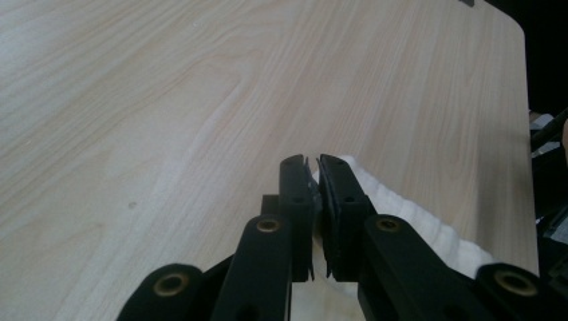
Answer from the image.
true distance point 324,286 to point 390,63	0.189 metres
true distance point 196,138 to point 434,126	0.177 metres
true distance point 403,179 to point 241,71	0.128 metres
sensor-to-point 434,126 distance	0.224 metres
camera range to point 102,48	0.167 metres
